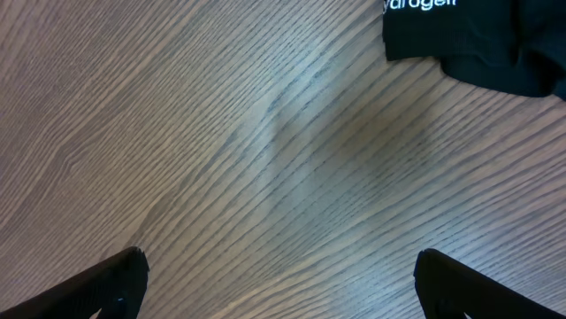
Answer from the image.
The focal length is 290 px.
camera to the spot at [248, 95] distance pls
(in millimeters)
229

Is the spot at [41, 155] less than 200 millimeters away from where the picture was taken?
no

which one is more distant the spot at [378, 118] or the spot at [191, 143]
spot at [191, 143]

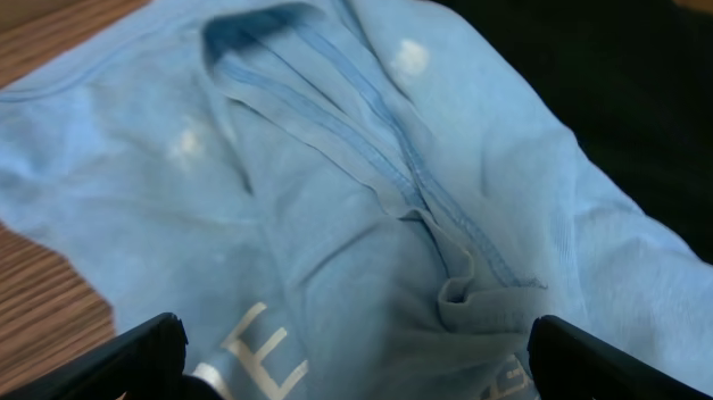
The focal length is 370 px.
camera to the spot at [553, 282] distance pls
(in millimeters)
125

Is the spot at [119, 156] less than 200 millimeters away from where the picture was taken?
yes

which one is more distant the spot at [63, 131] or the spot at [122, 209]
spot at [63, 131]

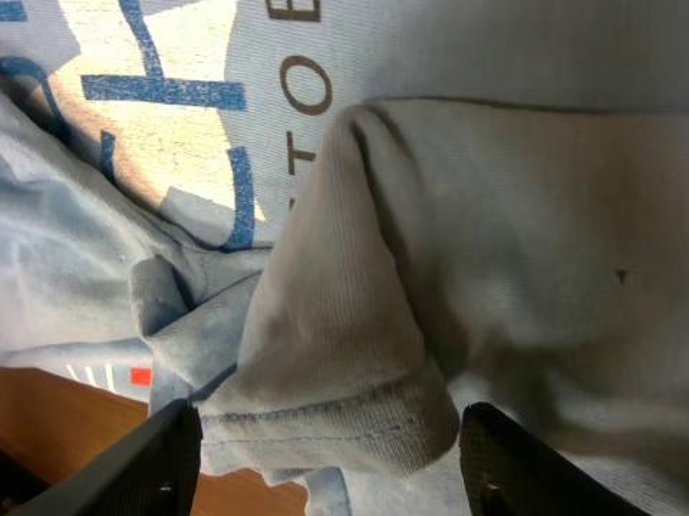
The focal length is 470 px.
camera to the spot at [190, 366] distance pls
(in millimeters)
135

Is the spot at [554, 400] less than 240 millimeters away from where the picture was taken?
yes

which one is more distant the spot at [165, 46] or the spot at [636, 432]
spot at [165, 46]

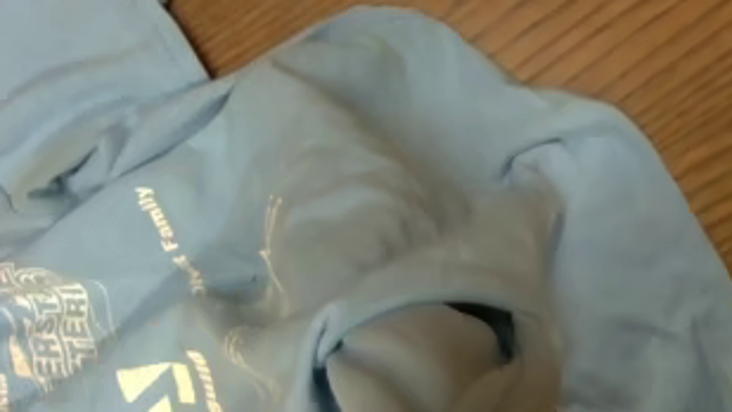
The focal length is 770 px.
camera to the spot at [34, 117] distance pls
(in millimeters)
404

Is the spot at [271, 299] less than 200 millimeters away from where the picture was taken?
no

